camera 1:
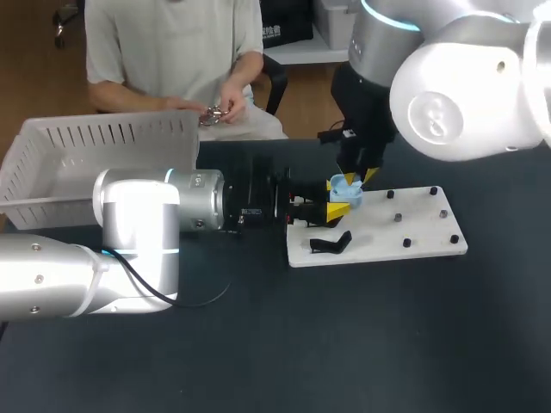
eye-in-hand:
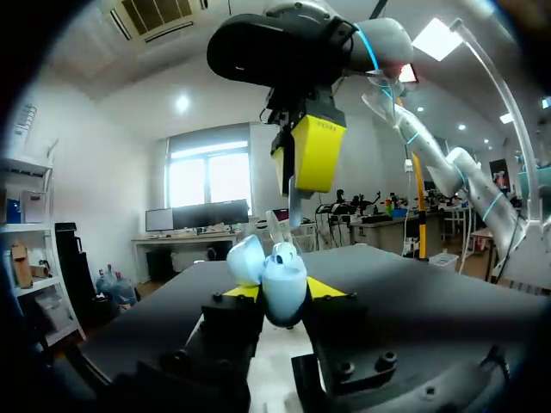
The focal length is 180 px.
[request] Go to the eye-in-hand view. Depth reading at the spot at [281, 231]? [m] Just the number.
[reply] 1.44
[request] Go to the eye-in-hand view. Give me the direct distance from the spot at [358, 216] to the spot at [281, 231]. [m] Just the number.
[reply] 0.87
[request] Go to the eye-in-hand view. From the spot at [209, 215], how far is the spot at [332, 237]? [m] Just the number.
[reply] 1.71
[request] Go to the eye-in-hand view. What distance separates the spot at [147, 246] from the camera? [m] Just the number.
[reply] 2.26
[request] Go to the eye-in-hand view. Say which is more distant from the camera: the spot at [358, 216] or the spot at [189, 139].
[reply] spot at [189, 139]
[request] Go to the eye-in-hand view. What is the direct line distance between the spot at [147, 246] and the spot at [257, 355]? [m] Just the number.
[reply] 3.06
